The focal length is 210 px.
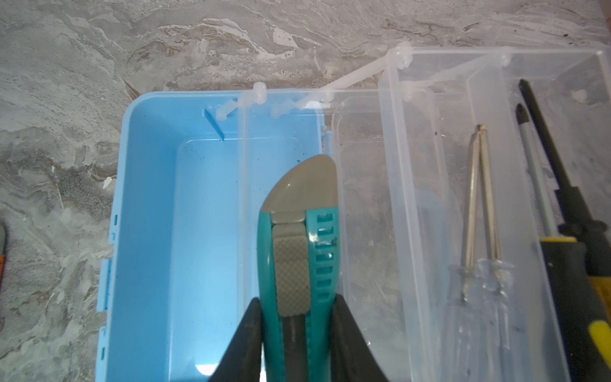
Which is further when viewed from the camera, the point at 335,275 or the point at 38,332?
the point at 38,332

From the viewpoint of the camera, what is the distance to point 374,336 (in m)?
0.207

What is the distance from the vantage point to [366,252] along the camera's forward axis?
0.722ft

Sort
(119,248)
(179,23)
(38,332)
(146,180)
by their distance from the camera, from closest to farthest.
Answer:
(119,248) < (146,180) < (38,332) < (179,23)

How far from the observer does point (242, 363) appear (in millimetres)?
61

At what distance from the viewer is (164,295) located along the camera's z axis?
0.203 m

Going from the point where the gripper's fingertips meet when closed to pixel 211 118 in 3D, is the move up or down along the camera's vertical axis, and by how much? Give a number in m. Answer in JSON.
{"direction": "up", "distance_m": 0.110}

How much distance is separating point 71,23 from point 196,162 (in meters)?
0.241

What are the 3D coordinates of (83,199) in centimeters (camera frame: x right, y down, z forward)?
(-22.2, 1.2, 22.8)

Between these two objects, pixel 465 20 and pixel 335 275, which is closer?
pixel 335 275

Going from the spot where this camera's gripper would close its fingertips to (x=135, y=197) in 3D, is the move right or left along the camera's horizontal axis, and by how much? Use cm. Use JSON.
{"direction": "left", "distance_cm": 12.1}

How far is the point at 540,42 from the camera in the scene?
0.264 meters

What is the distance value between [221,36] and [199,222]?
0.697ft

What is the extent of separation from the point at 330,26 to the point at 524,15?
0.816ft

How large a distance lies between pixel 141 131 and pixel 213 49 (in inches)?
5.65

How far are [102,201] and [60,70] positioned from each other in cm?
16.5

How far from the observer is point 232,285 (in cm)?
21.1

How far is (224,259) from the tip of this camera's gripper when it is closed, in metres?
0.138

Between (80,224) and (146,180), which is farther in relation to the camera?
(80,224)

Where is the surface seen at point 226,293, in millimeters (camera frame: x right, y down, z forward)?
(-63, 98, 209)

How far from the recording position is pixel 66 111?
245mm

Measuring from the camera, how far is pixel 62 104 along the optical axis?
246 millimetres

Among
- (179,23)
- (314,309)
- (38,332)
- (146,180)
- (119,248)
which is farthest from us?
(179,23)

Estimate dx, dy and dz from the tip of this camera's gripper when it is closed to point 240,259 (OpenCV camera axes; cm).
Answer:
(-4.9, 1.7, 11.8)

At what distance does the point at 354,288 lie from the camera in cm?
21.4

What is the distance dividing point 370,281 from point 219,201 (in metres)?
0.174

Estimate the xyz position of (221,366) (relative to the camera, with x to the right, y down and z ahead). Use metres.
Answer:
(-0.020, 0.048, 0.061)
